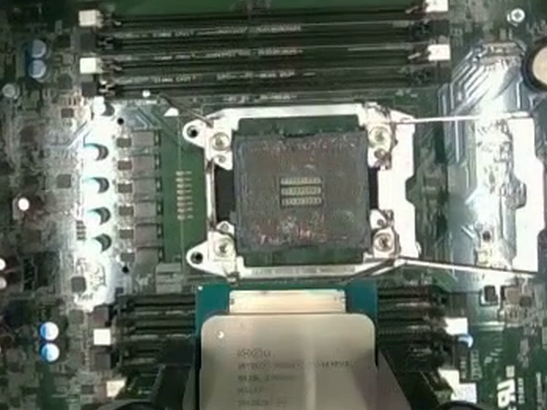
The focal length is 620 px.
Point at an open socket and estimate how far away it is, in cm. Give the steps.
Pixel: (299, 190)
Edge pixels: (208, 194), (405, 187)
Apparent span = √((405 − 208)² + (194 − 187)²) = 197 px
Actual span ≈ 8.6 cm
Depth = focal length × actual span / apparent span = 620 × 8.6 / 197 = 27.1 cm
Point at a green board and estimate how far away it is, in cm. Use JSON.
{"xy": [0, 154], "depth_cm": 28.1}
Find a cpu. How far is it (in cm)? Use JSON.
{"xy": [285, 391], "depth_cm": 14.7}
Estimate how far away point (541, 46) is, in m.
0.27
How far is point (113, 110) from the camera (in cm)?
28.1
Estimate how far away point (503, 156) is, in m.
0.28
